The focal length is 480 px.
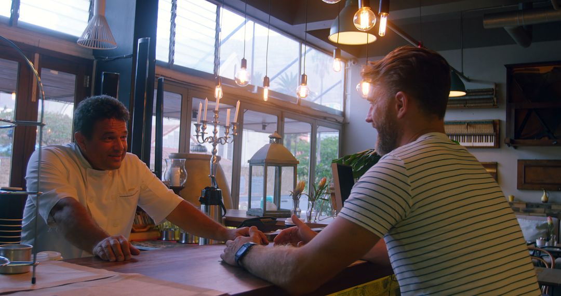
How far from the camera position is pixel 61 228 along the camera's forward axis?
189 centimetres

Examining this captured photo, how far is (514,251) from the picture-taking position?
1.25 meters

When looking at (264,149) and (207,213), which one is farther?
(264,149)

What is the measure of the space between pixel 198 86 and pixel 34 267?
554 centimetres

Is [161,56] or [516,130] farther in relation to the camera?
[516,130]

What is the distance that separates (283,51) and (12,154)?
15.4 ft

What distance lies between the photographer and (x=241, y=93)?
283 inches

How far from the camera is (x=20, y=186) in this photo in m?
4.57

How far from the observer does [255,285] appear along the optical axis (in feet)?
3.95

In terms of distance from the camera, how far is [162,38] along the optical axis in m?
5.97

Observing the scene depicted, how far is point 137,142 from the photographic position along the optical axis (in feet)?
12.6

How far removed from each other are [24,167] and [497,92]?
757cm

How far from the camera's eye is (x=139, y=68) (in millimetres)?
3863

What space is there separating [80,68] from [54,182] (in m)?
3.57

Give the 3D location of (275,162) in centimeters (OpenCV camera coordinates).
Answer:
(-4, 11, 361)

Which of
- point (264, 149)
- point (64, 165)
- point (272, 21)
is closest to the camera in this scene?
point (64, 165)

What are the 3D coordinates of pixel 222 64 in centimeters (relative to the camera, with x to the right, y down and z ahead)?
(-83, -119, 688)

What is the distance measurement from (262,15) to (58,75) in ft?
11.0

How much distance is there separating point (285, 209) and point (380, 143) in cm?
222

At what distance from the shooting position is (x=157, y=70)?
5828 mm

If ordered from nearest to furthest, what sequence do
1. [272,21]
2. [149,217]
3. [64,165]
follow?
[64,165] → [149,217] → [272,21]

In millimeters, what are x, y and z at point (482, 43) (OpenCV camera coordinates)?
(3640, -1874, 8719)

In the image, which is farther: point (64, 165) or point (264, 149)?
point (264, 149)
